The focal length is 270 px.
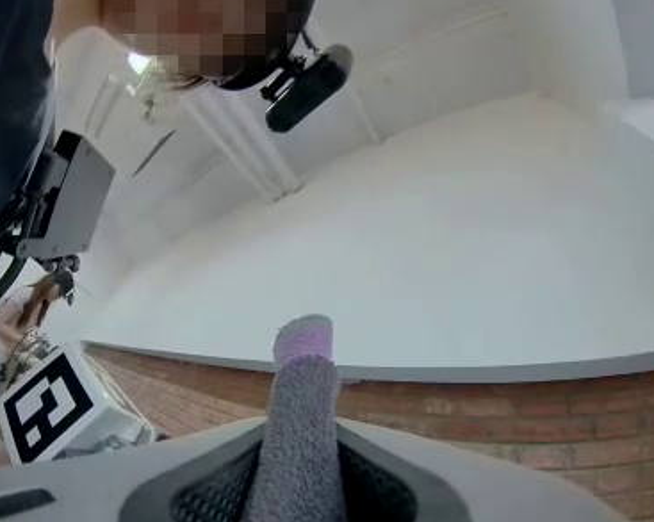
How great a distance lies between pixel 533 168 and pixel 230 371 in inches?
59.88

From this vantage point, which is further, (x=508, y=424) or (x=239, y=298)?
(x=239, y=298)

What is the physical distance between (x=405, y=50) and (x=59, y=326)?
16.388 feet

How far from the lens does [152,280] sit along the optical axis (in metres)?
2.595

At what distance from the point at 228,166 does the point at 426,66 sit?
71.18 inches

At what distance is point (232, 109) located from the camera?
169.2cm

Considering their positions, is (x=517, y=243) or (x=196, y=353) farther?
(x=196, y=353)

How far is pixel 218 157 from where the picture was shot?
2342 millimetres

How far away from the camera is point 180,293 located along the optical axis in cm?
181.4

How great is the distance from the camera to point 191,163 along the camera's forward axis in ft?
8.023

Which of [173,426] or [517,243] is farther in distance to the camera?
[173,426]

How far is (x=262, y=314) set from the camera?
1093 millimetres

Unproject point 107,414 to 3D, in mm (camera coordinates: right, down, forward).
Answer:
(-108, 75, 96)

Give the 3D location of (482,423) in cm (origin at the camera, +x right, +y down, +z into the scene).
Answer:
(38.5, 38.1, 54.4)

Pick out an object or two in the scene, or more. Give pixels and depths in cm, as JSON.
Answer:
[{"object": "cloth", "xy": [294, 449], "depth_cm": 6.7}]

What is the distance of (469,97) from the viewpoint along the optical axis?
60.58 inches

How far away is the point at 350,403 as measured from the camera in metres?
0.759

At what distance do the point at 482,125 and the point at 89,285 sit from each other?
4.846m
